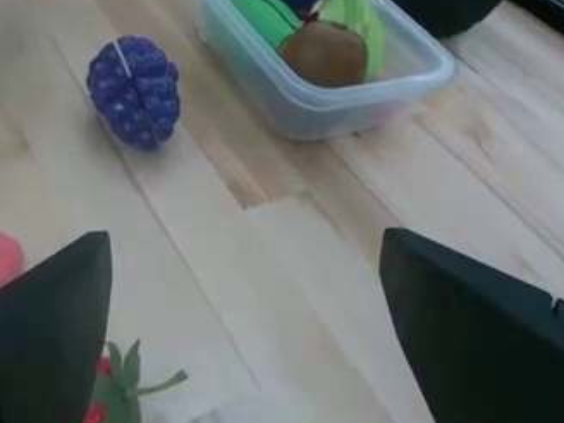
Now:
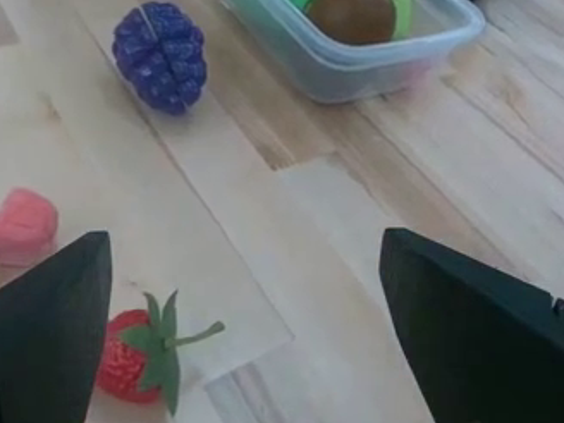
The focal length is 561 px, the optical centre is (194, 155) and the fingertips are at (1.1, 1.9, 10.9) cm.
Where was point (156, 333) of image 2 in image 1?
[117, 383]
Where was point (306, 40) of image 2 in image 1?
[280, 80]
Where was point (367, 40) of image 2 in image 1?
[339, 82]
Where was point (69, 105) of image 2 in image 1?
[41, 137]
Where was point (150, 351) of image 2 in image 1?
[110, 402]
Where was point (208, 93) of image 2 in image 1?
[182, 129]
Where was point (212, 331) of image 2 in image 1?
[174, 380]
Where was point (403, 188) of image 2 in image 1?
[371, 228]
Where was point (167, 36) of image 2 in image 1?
[141, 73]
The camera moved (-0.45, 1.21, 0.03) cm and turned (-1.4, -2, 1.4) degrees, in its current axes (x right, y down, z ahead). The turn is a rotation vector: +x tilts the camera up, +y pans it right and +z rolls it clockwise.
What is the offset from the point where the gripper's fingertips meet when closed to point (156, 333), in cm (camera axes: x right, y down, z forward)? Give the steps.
Match in image 1: (117, 383)
Lens distortion: small
With the camera's turn undone = (117, 383) rotated by (1.4, 2, -1.4) degrees = (143, 368)
Disparity in y = 368 − 333 = 35 px
Pixels from centre = 368 − 155 = 213 px
Depth = (focal length × move down − pixels from centre × move ahead) ÷ disparity = (561 × 1.21 − 213 × 0.03) ÷ 35 = (678.81 − 6.39) ÷ 35 = 672.42 ÷ 35 = 19.2 cm
Right of the camera = (x − centre x) × depth ÷ focal length = (156 − 194) × 19.2 ÷ 561 = -1.3 cm
Down from the camera = (y − centre y) × depth ÷ focal length = (333 − 155) × 19.2 ÷ 561 = 6.1 cm
Offset = (right, down, depth) − fingertips = (-1.3, 6.1, 19.2) − (1.1, 1.9, 10.9) = (-2.4, 4.2, 8.3) cm
Between the fingers? no
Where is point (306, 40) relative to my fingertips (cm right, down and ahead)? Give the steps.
Match in image 1: (280, 80)
Lens distortion: small
With the camera's turn undone = (280, 80) rotated by (1.4, 2, -1.4) degrees = (298, 63)
Disparity in y = 63 − 40 = 23 px
Pixels from centre = 63 − 155 = -92 px
Depth = (focal length × move down − pixels from centre × move ahead) ÷ disparity = (561 × 1.21 − (-92) × 0.03) ÷ 23 = (678.81 − (-2.76)) ÷ 23 = 681.57 ÷ 23 = 29.6 cm
Right of the camera = (x − centre x) × depth ÷ focal length = (306 − 194) × 29.6 ÷ 561 = 5.9 cm
Down from the camera = (y − centre y) × depth ÷ focal length = (40 − 155) × 29.6 ÷ 561 = -6.1 cm
Offset = (right, down, depth) − fingertips = (5.9, -6.1, 29.6) − (1.1, 1.9, 10.9) = (4.8, -8.0, 18.7) cm
Between the fingers? no
